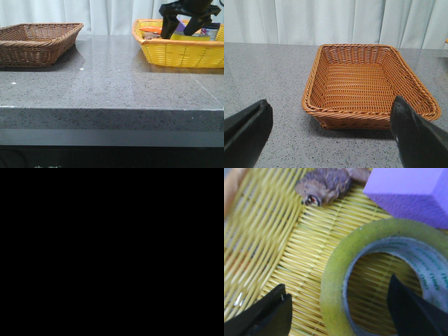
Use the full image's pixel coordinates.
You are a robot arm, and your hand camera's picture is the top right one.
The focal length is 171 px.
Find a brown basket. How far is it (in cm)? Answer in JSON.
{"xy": [367, 84], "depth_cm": 46.0}
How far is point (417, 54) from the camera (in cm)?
68.2
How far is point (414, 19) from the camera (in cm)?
68.6
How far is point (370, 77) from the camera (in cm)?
49.2
